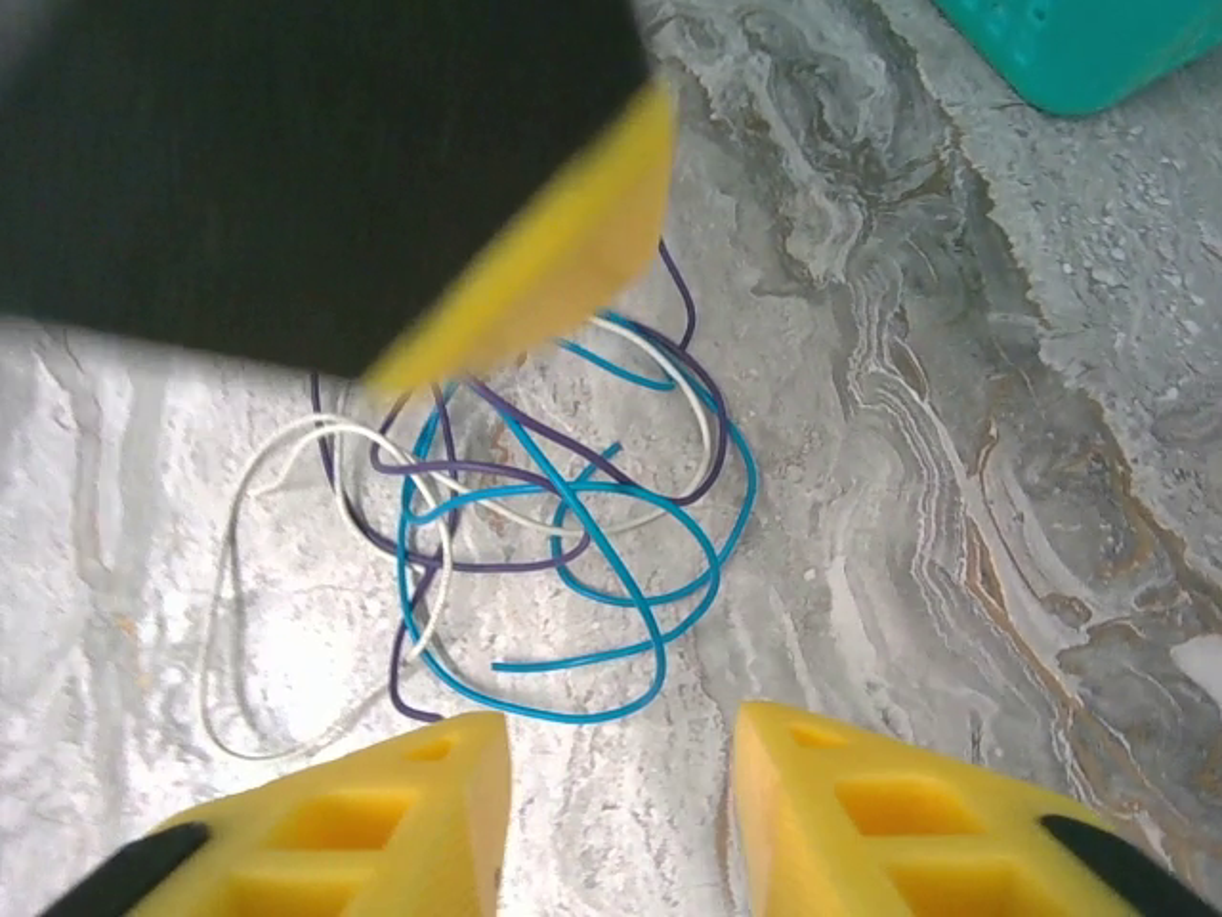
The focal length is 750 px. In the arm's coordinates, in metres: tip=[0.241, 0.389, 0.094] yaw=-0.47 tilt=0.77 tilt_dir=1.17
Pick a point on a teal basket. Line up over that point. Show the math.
Teal basket: pixel (1072, 56)
Going straight down, the gripper lands at: (646, 729)
Gap right in the image ≈ 0.106 m
Gap up in the image ≈ 0.147 m
Image right, in the arm's axes = (cos(yaw), sin(yaw)) = (cos(-0.47), sin(-0.47)) = (0.892, -0.453)
Image up, in the arm's axes = (-sin(yaw), cos(yaw)) = (0.453, 0.892)
Move = gap right * image right + gap up * image up = 0.106 * (0.892, -0.453) + 0.147 * (0.453, 0.892) = (0.161, 0.083) m
New position = tip + move = (0.241, 0.389) + (0.161, 0.083) = (0.402, 0.472) m
Length of the move = sqrt(0.161^2 + 0.083^2) = 0.181 m
Lined up to begin with (within 0.02 m)? 0.181 >= 0.02, so no
